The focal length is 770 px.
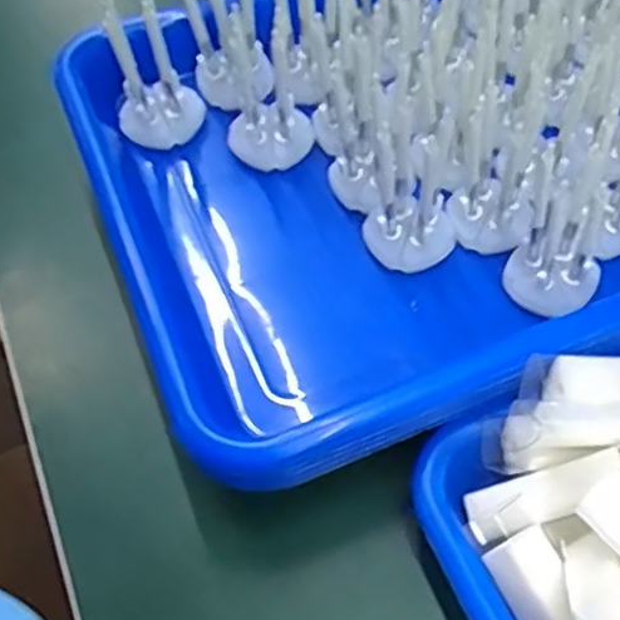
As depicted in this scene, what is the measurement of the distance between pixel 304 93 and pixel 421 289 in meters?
0.130

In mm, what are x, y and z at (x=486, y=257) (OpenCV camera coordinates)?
(76, -22, 328)

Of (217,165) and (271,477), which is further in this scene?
(217,165)

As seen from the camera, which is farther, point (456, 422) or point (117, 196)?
point (117, 196)

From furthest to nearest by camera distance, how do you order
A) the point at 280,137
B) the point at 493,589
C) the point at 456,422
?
the point at 280,137 > the point at 456,422 > the point at 493,589

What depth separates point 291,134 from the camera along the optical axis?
36.2 centimetres

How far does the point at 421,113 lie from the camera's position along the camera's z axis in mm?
340

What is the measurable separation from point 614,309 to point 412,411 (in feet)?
0.282

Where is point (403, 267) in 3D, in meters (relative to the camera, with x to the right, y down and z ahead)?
(0.040, -0.017, 0.322)

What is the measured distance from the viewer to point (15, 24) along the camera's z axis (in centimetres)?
60.6

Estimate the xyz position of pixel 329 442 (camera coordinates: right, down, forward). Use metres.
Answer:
(0.007, 0.046, 0.263)

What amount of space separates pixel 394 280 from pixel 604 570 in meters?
0.147

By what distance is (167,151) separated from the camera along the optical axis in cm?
37.7

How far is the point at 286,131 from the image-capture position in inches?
14.00

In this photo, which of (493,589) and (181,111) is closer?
(493,589)

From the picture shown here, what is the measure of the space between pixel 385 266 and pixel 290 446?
9.7cm

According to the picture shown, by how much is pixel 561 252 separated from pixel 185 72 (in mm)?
206

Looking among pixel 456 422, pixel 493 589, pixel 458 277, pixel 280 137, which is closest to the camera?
pixel 493 589

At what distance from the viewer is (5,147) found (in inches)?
17.06

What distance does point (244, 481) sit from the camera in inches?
10.34

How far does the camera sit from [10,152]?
1.420ft

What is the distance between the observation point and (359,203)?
0.343 metres

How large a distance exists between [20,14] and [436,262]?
439mm
